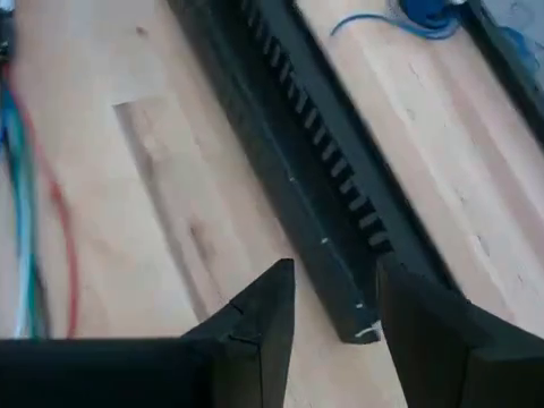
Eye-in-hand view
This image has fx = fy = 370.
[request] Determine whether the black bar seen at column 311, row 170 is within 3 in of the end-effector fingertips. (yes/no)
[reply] no
